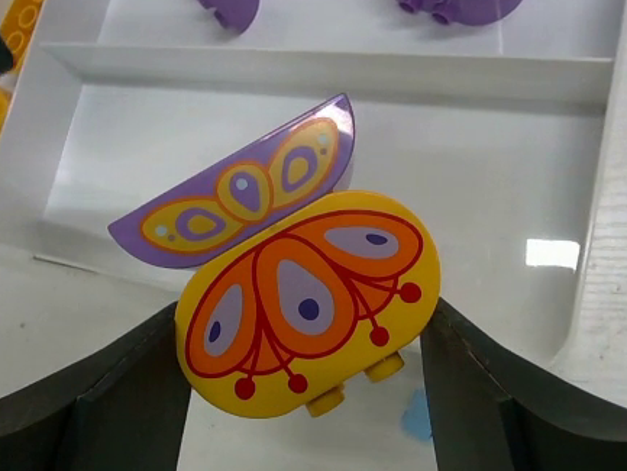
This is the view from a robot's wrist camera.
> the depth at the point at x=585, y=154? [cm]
Maybe 20.3 centimeters.
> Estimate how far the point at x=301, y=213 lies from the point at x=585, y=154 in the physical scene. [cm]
roughly 12.7 centimeters
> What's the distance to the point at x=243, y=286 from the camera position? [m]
Looks like 0.128 meters.
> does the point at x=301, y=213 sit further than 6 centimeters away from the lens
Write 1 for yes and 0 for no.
1
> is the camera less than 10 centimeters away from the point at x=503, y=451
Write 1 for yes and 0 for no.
1
